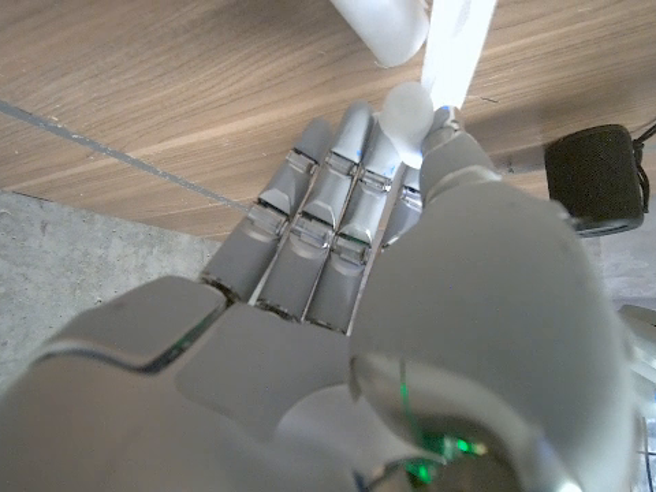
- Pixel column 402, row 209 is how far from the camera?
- Around 12 centimeters.
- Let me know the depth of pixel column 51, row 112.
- Around 27 centimeters.
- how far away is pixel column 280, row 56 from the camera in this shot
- Around 22 centimeters.
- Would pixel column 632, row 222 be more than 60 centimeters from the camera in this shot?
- No.
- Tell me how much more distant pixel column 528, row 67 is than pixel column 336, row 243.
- Around 12 centimeters.
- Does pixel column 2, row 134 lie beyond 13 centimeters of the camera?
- Yes.
